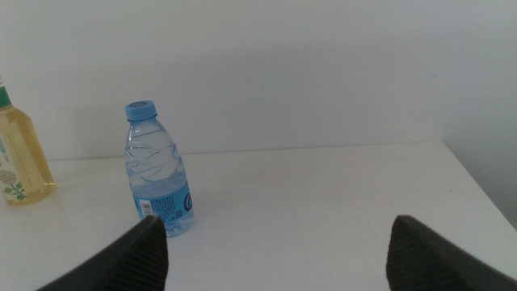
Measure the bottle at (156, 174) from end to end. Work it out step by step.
Physical span: about 16.3 cm
Edges: (140, 101), (170, 236)
Span in the image = sqrt((170 - 140)^2 + (236 - 101)^2) = 138 px
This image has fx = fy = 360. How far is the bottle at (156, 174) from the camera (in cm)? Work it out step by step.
Depth = focal length * physical span / span in the image = 360 * 16.3 / 138 = 42.5 cm
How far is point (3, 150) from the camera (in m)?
0.52
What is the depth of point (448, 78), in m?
0.57
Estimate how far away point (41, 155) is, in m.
0.57
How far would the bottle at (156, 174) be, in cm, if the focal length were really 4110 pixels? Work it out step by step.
Depth = focal length * physical span / span in the image = 4110 * 16.3 / 138 = 485.5 cm
